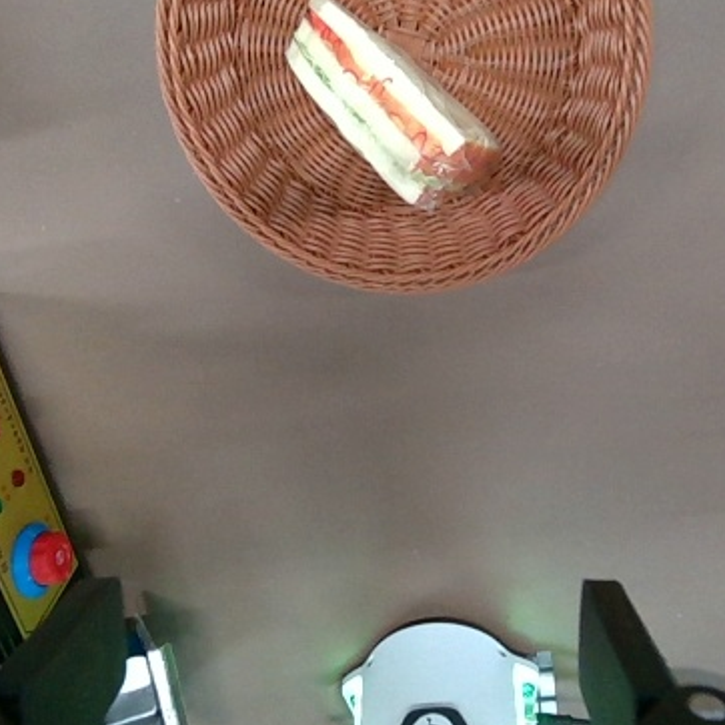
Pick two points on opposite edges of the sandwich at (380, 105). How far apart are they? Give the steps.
True size ≈ 5.7 cm
Opposite edges: (347, 141), (417, 66)
Apparent size = √((417 - 347)² + (141 - 66)²) = 103 px
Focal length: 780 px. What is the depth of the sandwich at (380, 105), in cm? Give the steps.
Distance = focal length × true size / apparent size = 780 × 5.7 / 103 = 43.2 cm
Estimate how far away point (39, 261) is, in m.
0.58
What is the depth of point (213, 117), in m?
0.49
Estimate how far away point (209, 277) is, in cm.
57.8
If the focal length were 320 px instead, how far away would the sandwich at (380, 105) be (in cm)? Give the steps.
Distance = focal length × true size / apparent size = 320 × 5.7 / 103 = 17.7 cm
